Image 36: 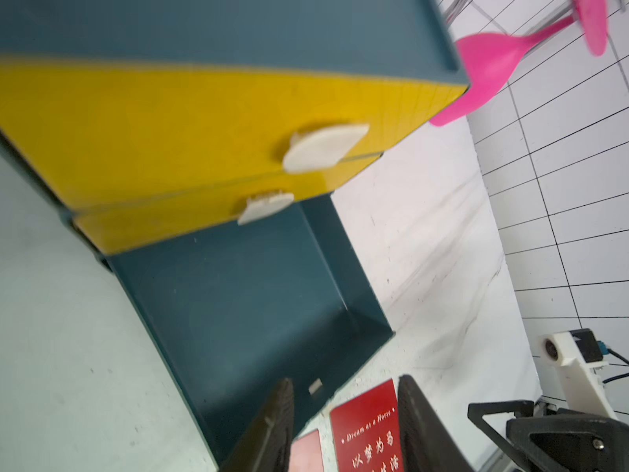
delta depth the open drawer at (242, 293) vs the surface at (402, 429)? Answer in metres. Looks like 0.186 meters.
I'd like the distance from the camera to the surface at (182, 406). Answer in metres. Its depth is about 0.231 meters.
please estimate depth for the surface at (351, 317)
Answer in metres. Roughly 0.326 meters from the viewpoint.
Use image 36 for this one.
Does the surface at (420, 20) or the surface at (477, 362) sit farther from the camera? The surface at (477, 362), it's more distant.
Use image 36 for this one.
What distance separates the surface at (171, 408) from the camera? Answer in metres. The surface at (171, 408) sits about 0.228 meters away.
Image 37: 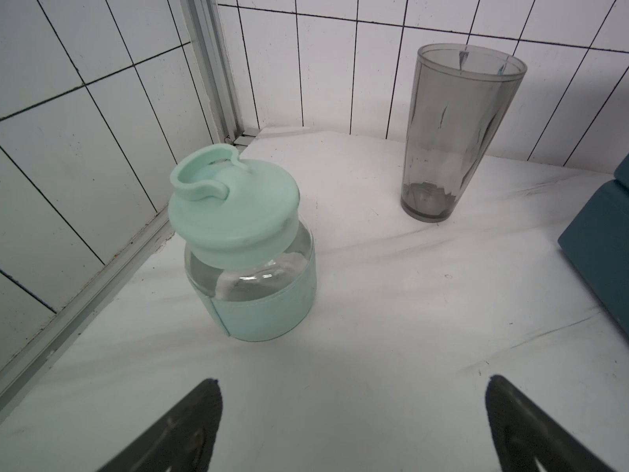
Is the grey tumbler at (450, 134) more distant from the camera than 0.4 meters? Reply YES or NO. NO
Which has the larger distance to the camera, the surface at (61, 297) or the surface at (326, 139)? The surface at (326, 139) is the farther one.
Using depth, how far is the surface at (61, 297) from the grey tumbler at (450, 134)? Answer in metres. About 0.374 meters apart.
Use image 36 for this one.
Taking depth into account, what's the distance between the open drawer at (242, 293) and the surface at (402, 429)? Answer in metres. Close to 0.210 meters.
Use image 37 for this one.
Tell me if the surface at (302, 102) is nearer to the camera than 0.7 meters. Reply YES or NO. YES
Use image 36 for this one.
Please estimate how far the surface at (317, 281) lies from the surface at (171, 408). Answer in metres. About 0.171 meters, straight-line.
